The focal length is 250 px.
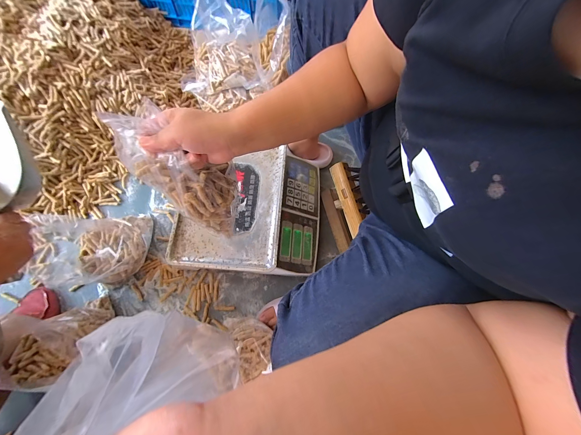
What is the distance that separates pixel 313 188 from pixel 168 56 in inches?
26.01

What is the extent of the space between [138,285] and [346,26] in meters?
0.71

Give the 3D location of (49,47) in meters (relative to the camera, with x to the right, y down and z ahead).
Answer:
(-0.640, -0.451, 0.651)

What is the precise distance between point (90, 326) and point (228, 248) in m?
0.33

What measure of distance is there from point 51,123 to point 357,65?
812 mm

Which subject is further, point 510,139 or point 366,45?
point 366,45

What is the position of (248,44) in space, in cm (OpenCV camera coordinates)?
(-11.5, -47.4, 67.2)

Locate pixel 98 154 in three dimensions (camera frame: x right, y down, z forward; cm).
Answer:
(-56.0, -18.4, 71.4)

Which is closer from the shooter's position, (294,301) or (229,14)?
(294,301)

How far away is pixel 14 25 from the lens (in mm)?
703

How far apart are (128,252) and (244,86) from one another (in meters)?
0.54

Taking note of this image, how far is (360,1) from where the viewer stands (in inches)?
13.57

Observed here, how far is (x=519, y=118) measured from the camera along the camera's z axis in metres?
0.13

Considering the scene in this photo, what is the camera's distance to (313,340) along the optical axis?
8.04 inches

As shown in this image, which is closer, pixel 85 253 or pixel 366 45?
pixel 366 45

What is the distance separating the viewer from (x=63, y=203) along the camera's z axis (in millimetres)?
666

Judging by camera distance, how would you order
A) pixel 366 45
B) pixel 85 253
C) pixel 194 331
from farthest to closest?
pixel 85 253 > pixel 194 331 > pixel 366 45

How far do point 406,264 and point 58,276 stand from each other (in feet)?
2.65

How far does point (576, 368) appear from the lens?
0.439 ft

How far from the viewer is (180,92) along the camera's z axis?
30.86 inches

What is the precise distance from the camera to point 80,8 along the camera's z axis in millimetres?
717

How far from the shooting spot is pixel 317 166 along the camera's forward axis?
0.72 meters

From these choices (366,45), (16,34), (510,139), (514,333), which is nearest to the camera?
(510,139)
